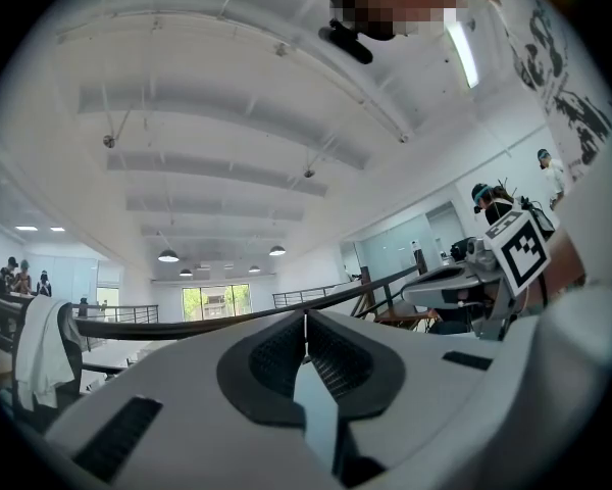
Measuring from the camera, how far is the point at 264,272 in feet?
23.048

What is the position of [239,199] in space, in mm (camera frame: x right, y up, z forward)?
(-2054, 1384, 4375)

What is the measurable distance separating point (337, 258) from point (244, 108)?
14.846 ft

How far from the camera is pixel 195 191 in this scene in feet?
11.513

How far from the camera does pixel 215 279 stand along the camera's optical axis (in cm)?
603.6

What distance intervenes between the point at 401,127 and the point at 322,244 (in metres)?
4.002

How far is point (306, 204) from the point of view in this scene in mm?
5447

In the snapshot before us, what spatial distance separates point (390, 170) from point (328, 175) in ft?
5.486

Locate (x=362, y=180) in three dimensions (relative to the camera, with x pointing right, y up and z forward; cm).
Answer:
(158.4, 180.1, 392.7)

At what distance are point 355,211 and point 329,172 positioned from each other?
133.5 cm

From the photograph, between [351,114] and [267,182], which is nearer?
[351,114]

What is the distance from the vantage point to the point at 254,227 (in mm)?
5786

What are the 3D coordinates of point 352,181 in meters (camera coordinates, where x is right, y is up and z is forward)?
(1.367, 1.869, 4.189)

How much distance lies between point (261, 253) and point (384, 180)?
6.059 m

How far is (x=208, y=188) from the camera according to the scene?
3.567 meters

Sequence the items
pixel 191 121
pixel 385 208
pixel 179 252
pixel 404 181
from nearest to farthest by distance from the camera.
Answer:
1. pixel 191 121
2. pixel 404 181
3. pixel 385 208
4. pixel 179 252

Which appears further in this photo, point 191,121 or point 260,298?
point 260,298

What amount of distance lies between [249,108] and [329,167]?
2.502 meters

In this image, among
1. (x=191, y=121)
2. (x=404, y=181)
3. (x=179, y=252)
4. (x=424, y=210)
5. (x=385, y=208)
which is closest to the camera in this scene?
(x=191, y=121)

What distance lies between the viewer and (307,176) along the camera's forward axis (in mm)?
2675

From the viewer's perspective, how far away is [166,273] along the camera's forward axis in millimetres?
5021

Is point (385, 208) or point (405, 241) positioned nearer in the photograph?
point (385, 208)

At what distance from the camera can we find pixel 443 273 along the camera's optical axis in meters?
0.180
